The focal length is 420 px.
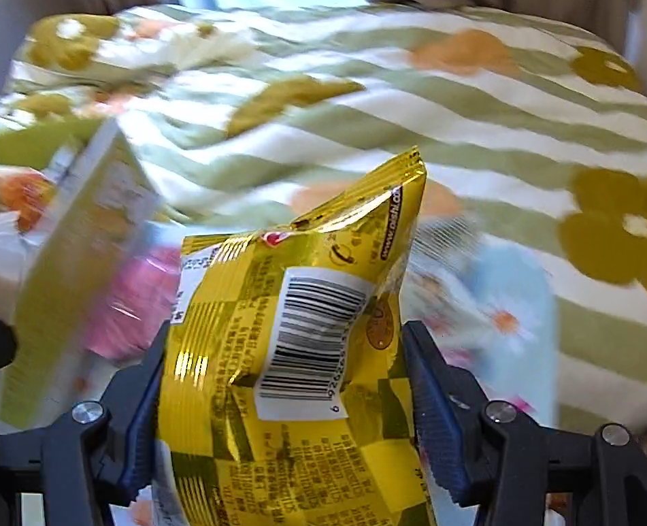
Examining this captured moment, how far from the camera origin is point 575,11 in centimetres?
98.0

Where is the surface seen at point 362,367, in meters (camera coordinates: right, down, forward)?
(0.009, 0.025, 0.096)

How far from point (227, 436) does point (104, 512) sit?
0.100 feet

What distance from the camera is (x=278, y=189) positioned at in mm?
662

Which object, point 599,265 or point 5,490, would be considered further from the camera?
point 599,265

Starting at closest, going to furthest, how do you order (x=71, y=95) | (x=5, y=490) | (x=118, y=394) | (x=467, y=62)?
(x=5, y=490), (x=118, y=394), (x=467, y=62), (x=71, y=95)

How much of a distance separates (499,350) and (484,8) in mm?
1120

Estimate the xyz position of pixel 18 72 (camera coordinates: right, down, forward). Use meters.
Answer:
(-0.920, -0.559, 0.914)

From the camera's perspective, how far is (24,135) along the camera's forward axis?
0.378 m

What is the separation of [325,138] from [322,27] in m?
0.470

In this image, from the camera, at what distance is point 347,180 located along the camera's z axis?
665 millimetres

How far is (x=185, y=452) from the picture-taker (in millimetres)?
78

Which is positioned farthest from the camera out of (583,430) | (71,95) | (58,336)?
(71,95)

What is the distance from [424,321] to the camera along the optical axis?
0.268m

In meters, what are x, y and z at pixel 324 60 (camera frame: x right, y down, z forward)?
(0.009, -0.470, 0.894)

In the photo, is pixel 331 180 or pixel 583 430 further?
pixel 331 180

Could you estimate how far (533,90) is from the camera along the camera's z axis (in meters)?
0.728

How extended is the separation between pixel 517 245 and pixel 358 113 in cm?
35.6

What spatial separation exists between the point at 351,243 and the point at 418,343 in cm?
3.4

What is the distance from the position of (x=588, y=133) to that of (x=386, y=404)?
796 millimetres

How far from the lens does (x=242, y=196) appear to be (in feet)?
2.236

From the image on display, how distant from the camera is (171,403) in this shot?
0.083m
